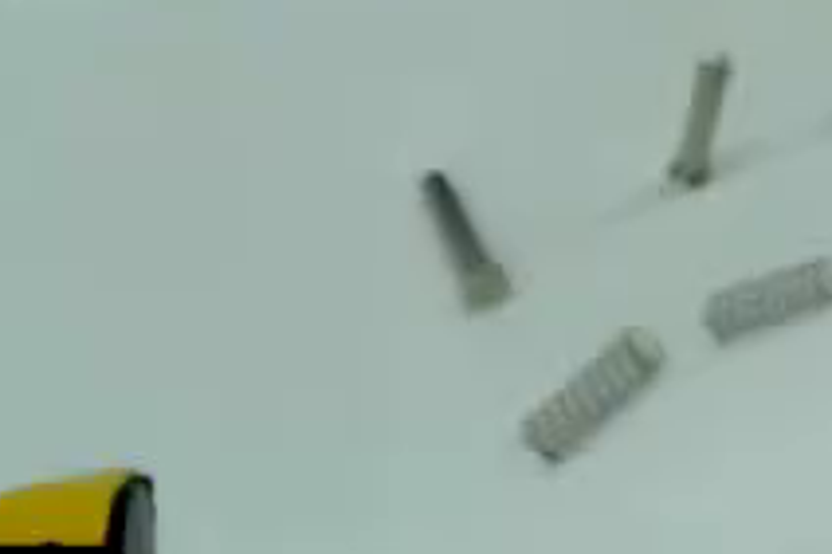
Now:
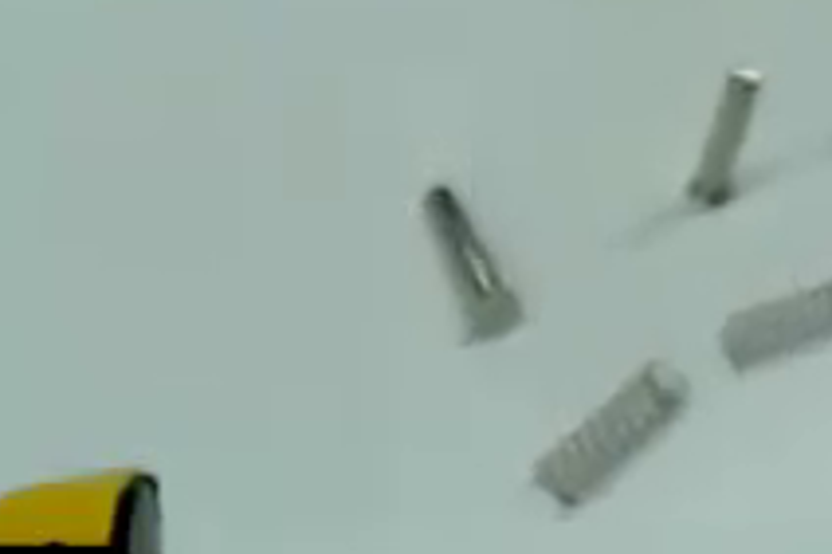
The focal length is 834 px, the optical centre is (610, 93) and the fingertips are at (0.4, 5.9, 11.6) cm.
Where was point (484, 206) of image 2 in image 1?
[477, 191]
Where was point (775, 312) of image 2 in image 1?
[757, 289]
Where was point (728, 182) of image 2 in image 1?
[706, 164]
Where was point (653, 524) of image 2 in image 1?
[638, 493]
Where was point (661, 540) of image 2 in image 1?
[642, 496]
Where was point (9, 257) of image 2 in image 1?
[30, 254]
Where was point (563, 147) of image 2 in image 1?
[550, 135]
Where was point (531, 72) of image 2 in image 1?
[520, 67]
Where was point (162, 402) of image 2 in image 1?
[169, 395]
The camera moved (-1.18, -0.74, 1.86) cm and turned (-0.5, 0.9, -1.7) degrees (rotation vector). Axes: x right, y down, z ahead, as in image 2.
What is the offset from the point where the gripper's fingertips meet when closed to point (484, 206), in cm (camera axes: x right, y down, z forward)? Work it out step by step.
Same point in image 1: (477, 191)
Lens distortion: small
Corrected for the turn = (477, 191) rotated by (0.5, -0.9, 1.7) degrees = (461, 180)
Shift in y = 180 − 206 = -26 px
Pixels from centre = 180 − 93 = 87 px
Depth = (focal length × move down − pixels from centre × move ahead) ÷ shift = (834 × (-0.74) − 87 × 1.86) ÷ (-26) = (-617.16 − 161.82) ÷ (-26) = -778.98 ÷ (-26) = 30.0 cm
Right of the camera = (x − centre x) × depth ÷ focal length = (484 − 610) × 30.0 ÷ 834 = -4.5 cm
Down from the camera = (y − centre y) × depth ÷ focal length = (206 − 93) × 30.0 ÷ 834 = 4.1 cm
From the fingertips = (right, down, depth) − fingertips = (-4.5, 4.1, 30.0) − (0.4, 5.9, 11.6) = (-4.9, -1.8, 18.4) cm
Between the fingers? no
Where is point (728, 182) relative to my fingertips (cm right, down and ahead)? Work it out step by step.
Same point in image 1: (706, 164)
Lens distortion: small
Corrected for the turn = (706, 164) rotated by (0.5, -0.9, 1.7) degrees = (691, 159)
Shift in x = 691 − 728 = -37 px
Pixels from centre = 691 − 610 = 81 px
Depth = (focal length × move right − pixels from centre × move ahead) ÷ shift = (834 × (-1.18) − 81 × 1.86) ÷ (-37) = (-984.12 − 150.66) ÷ (-37) = -1134.78 ÷ (-37) = 30.7 cm
Right of the camera = (x − centre x) × depth ÷ focal length = (728 − 610) × 30.7 ÷ 834 = 4.3 cm
Down from the camera = (y − centre y) × depth ÷ focal length = (182 − 93) × 30.7 ÷ 834 = 3.3 cm
From the fingertips = (right, down, depth) − fingertips = (4.3, 3.3, 30.7) − (0.4, 5.9, 11.6) = (3.9, -2.6, 19.1) cm
Between the fingers? no
